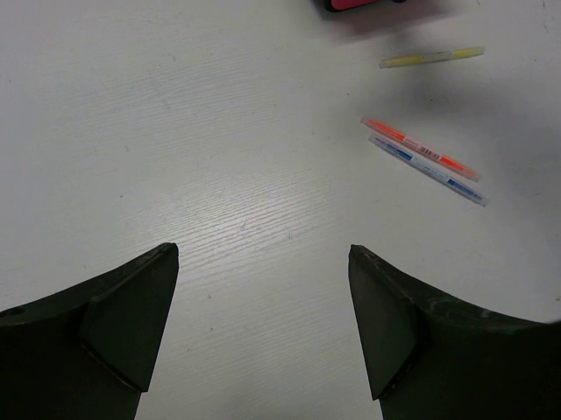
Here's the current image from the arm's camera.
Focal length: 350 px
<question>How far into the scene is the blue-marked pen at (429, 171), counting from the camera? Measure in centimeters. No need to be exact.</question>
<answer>39 cm</answer>
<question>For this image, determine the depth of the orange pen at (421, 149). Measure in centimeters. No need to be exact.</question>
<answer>39 cm</answer>
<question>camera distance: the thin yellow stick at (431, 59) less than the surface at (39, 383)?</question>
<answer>nope</answer>
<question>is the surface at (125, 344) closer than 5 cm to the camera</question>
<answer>nope</answer>
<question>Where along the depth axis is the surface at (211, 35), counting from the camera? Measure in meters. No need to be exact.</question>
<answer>0.41 m</answer>
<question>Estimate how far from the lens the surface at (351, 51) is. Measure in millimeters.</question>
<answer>425 mm</answer>
